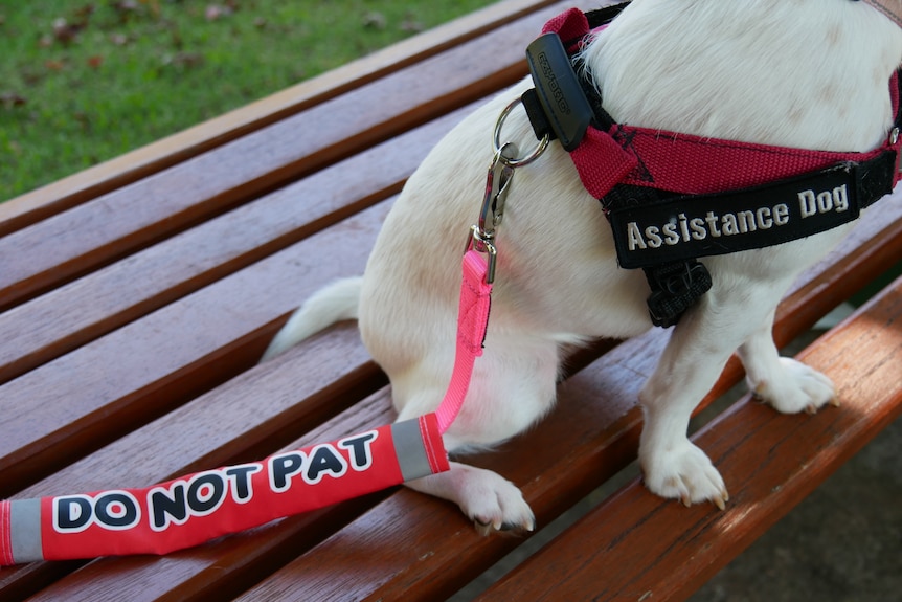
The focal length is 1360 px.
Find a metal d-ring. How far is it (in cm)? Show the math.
Location: (498, 140)
Opposite edges: (501, 111), (528, 163)
Span in pixels = √((528 − 501)² + (163 − 111)²) = 59 px
Real span ≈ 2.8 cm
Distance from the camera = focal length × real span / span in pixels = 1360 × 2.8 / 59 = 64.5 cm
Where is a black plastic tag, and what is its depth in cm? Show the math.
Location: (559, 90)
Opposite edges: (541, 36), (578, 146)
Span in pixels = √((578 − 541)² + (146 − 36)²) = 116 px
Real span ≈ 5.5 cm
Distance from the camera = focal length × real span / span in pixels = 1360 × 5.5 / 116 = 64.5 cm
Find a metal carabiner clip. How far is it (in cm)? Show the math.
Location: (496, 190)
Opposite edges: (486, 237), (508, 142)
Span in pixels = √((508 − 486)² + (237 − 142)²) = 98 px
Real span ≈ 4.8 cm
Distance from the camera = focal length × real span / span in pixels = 1360 × 4.8 / 98 = 66.6 cm
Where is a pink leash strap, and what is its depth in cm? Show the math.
Location: (467, 335)
Opposite edges: (444, 431), (481, 255)
Span in pixels = √((481 − 444)² + (431 − 255)²) = 180 px
Real span ≈ 9.1 cm
Distance from the camera = focal length × real span / span in pixels = 1360 × 9.1 / 180 = 68.8 cm
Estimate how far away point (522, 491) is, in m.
0.754
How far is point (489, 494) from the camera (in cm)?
73.7
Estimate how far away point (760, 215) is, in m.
0.644
